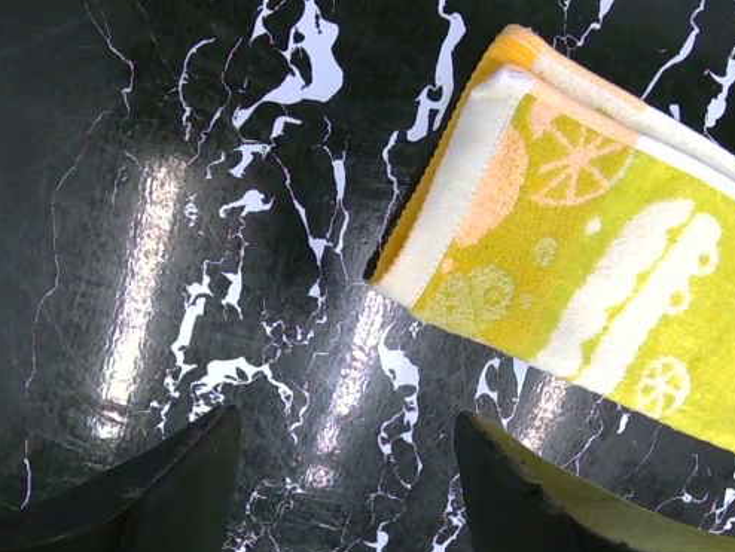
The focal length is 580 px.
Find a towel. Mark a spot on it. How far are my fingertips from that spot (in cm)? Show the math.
Where the fingertips would meet: pixel (347, 426), depth ≈ 14.9 cm
Towel: pixel (579, 234), depth ≈ 26.4 cm
Ahead = object depth - fingertip depth = 26.4 - 14.9 = 11.5 cm
Right of the fingertips ≈ 10.4 cm
Down from the fingertips ≈ -7.2 cm
Distance = sqrt(ahead^2 + right^2 + down^2) = sqrt(11.5^2 + 10.4^2 + (-7.2)^2) = 17.1 cm
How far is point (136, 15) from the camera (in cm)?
22.2
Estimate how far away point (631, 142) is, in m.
0.25
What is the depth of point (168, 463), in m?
0.10
